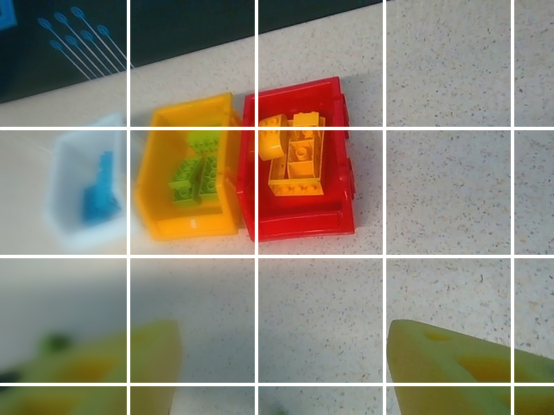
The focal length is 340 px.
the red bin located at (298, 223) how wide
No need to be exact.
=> I'd estimate 120mm.
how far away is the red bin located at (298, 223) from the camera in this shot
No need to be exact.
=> Maybe 374mm.
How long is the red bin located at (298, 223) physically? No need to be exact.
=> Maybe 184mm.
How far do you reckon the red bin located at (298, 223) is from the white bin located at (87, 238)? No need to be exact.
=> Around 301mm, point to point.
